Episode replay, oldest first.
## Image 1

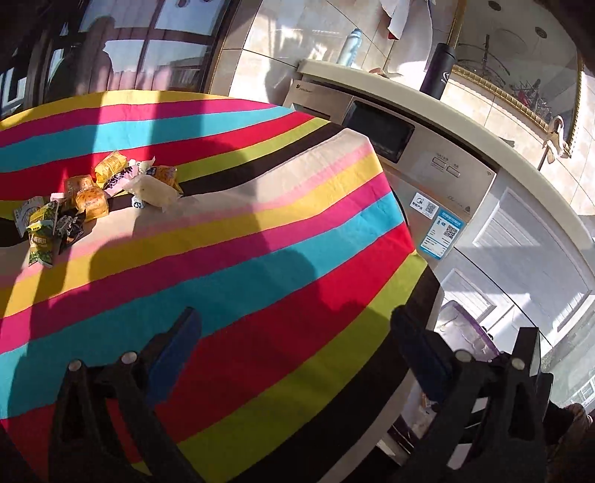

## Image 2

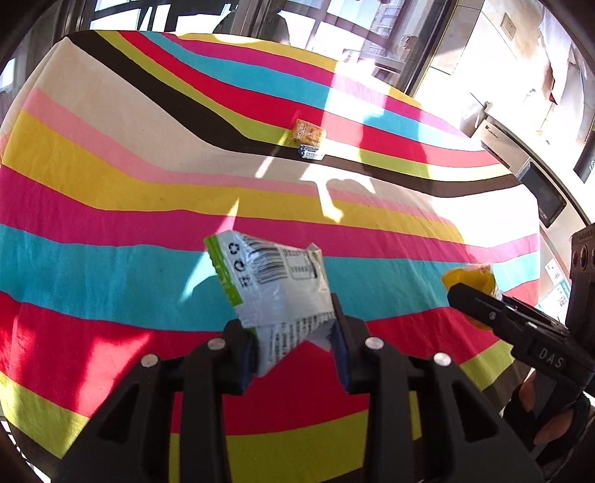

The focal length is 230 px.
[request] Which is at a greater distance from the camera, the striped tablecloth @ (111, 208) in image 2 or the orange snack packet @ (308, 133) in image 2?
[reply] orange snack packet
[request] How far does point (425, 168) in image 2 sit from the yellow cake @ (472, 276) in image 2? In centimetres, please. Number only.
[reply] 39.6
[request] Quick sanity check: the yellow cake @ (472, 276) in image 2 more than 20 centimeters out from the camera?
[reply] no
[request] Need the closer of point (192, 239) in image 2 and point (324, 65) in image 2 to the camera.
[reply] point (192, 239) in image 2
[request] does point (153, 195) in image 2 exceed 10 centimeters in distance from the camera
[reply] yes
